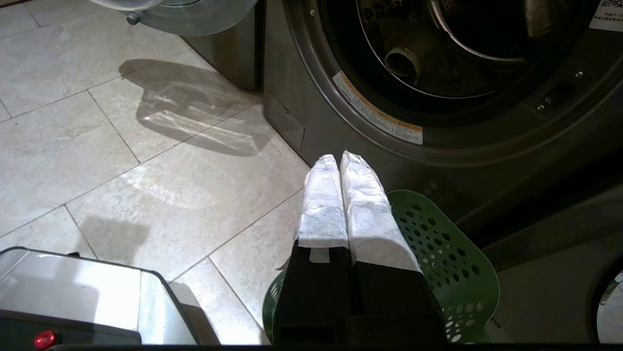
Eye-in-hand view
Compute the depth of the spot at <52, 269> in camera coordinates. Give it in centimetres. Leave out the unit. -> 50.1
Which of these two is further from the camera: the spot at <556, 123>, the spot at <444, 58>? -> spot at <444, 58>
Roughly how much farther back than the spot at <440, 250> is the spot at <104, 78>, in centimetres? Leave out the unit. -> 34.0
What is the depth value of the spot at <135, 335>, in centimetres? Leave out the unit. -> 48.2
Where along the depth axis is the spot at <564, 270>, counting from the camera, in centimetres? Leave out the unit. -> 50.6
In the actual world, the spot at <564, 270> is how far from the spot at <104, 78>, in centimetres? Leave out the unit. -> 128.7
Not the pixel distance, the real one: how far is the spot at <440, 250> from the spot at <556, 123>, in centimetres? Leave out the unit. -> 33.0
